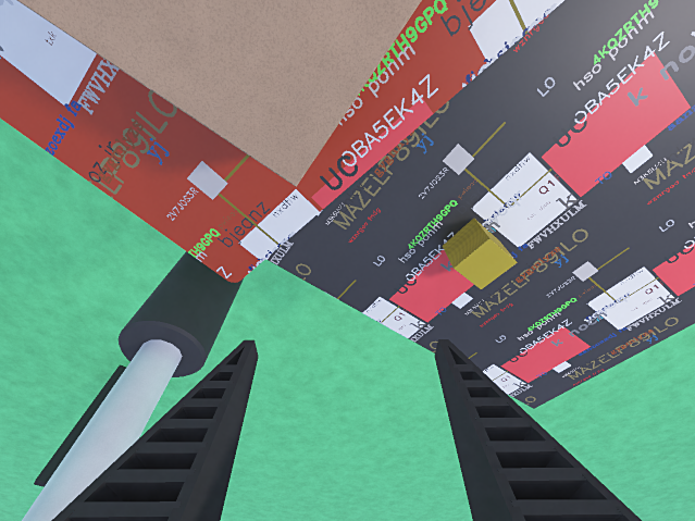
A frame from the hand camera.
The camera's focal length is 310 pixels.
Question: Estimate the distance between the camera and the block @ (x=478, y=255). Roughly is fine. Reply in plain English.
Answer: Maybe 246 millimetres.

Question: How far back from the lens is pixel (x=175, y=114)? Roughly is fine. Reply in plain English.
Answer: Close to 223 millimetres.

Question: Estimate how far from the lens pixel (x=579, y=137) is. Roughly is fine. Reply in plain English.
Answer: Looks like 231 millimetres.

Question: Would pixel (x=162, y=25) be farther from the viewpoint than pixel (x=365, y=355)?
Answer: no

